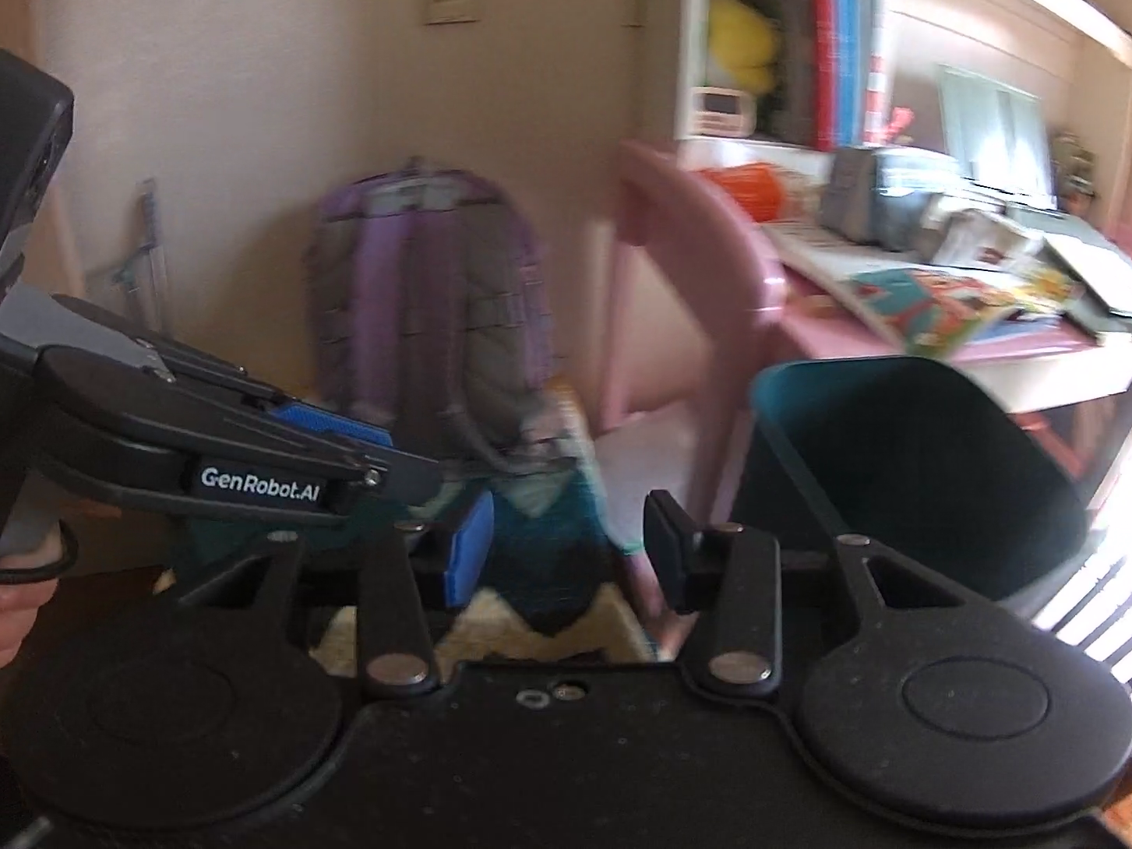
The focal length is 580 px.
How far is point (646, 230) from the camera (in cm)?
82.3
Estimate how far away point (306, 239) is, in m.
0.857
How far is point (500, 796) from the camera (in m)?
0.040
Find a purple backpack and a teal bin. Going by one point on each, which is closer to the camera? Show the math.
Purple backpack: pixel (428, 305), depth: about 78.2 cm
Teal bin: pixel (892, 449), depth: about 43.6 cm
Comparison: 43.6 < 78.2
Closer to the camera: teal bin
